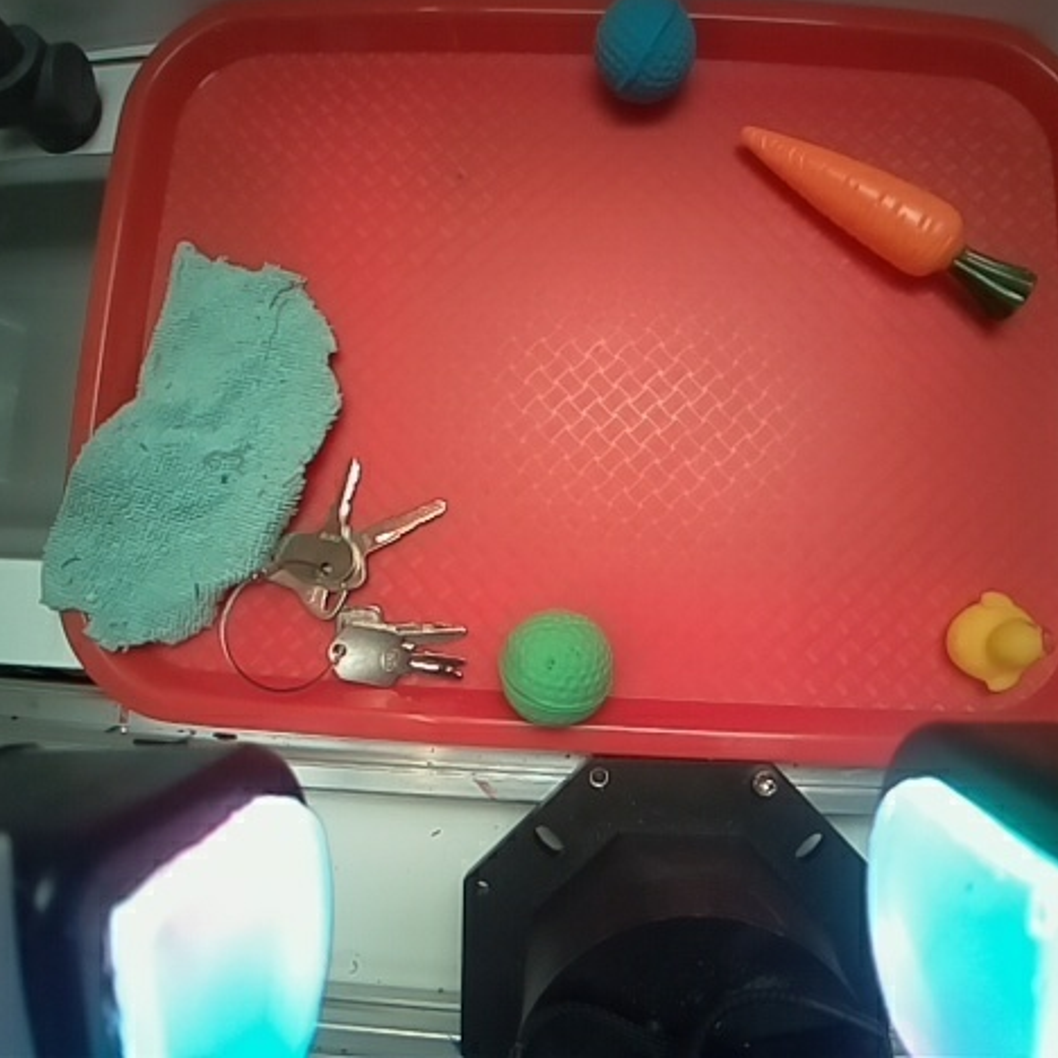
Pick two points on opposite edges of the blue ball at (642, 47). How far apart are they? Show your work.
Physical span: about 4.2 cm
Opposite edges: (595, 47), (695, 47)
Span in the image = 695 - 595 = 100 px
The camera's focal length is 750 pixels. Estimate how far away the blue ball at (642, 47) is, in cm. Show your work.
Depth = focal length * physical span / span in the image = 750 * 4.2 / 100 = 31.5 cm
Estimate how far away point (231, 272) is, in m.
0.314
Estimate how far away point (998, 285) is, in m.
0.289
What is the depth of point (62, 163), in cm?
34.2
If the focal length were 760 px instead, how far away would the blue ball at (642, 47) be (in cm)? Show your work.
Depth = focal length * physical span / span in the image = 760 * 4.2 / 100 = 31.9 cm
